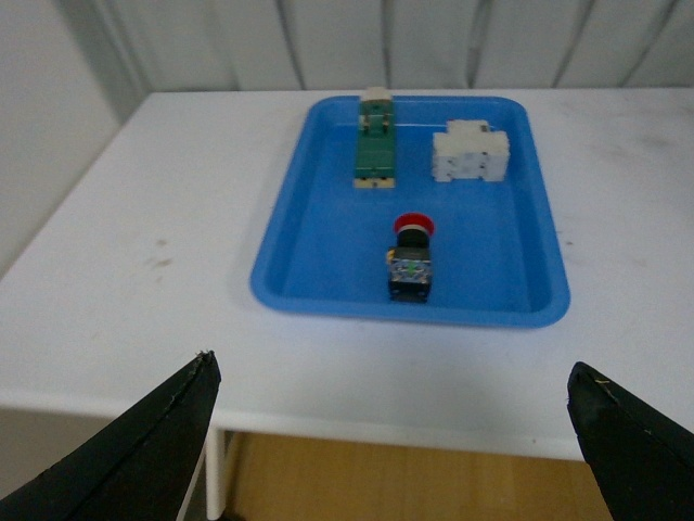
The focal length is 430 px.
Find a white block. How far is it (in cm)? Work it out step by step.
Pixel: (470, 154)
Opposite edges: (433, 150), (509, 150)
Span in pixels = 509 − 433 = 76 px
True span ≈ 7.9 cm
Depth = focal length × true span ÷ span in pixels = 430 × 7.9 ÷ 76 = 44.7 cm
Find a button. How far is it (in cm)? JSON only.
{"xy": [413, 254], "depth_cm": 37.8}
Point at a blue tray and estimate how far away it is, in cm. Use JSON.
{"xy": [294, 272], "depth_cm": 42.0}
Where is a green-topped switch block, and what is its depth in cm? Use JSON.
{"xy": [375, 152], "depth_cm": 49.0}
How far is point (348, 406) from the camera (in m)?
0.328
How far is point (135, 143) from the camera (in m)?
0.592
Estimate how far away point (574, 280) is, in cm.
38.3
